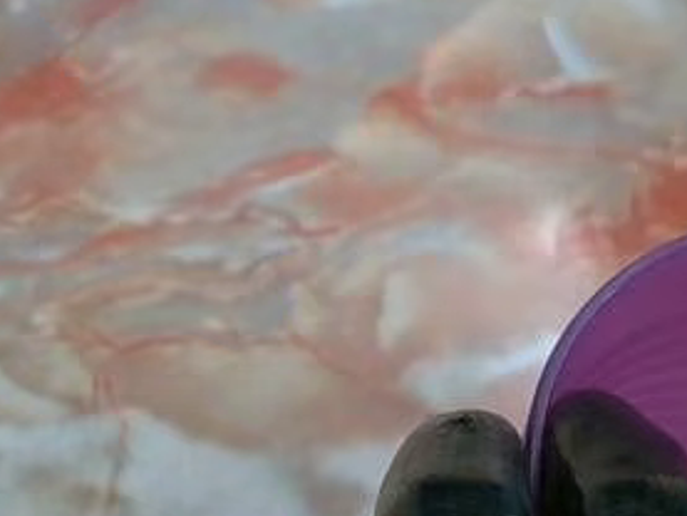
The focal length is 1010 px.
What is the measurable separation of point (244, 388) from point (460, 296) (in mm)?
54

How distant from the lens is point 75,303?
0.781ft

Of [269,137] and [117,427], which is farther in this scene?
[269,137]

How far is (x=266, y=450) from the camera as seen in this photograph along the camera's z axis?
0.683 ft

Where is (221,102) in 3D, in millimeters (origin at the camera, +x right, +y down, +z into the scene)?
(-32, -41, 282)

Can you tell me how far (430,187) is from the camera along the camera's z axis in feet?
0.843

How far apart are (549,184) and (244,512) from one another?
0.115 meters

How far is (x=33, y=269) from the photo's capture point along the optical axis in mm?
246

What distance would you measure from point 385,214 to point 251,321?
0.146 ft

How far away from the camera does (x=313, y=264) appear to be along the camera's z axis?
24.2 cm

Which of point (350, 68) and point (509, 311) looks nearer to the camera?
point (509, 311)

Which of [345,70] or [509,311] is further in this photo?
[345,70]

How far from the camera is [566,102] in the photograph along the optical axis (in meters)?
0.276

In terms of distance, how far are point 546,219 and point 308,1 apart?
0.359 ft

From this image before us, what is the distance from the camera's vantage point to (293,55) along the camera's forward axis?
29.5 centimetres

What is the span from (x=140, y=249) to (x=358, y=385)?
0.066m

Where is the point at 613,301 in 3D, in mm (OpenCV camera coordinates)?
(30, 5, 112)

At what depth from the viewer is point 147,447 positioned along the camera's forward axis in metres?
0.211

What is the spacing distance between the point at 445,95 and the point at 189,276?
0.089 meters

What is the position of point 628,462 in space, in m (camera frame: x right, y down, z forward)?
(0.022, 0.016, 0.076)

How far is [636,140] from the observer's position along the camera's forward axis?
26.5 centimetres
